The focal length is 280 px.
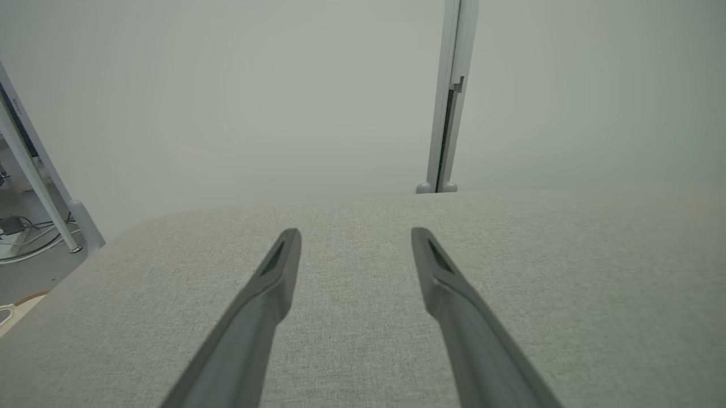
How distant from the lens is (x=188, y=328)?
22.1cm

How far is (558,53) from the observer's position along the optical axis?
2.041 feet

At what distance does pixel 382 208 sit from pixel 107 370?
320 millimetres

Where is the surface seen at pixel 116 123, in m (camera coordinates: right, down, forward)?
(-0.609, -0.225, 0.646)

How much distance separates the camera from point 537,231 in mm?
328

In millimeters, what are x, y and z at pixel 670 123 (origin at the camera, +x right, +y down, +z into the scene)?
(830, -249, 706)

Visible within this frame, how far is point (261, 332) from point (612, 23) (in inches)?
35.96

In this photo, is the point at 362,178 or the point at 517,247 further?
the point at 362,178

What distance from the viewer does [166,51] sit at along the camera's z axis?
0.58 metres

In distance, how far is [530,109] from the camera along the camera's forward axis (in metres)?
0.69

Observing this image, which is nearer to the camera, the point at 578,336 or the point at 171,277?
the point at 578,336

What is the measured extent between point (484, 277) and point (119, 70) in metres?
0.84

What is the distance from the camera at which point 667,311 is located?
22.2 cm

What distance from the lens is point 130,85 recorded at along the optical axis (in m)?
0.61

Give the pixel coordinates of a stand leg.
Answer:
(34, 170)

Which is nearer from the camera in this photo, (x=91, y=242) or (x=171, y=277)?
(x=171, y=277)

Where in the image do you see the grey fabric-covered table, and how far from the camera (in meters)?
(363, 255), 0.294 meters

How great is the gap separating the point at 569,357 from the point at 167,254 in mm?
402

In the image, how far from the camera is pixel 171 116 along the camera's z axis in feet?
2.13
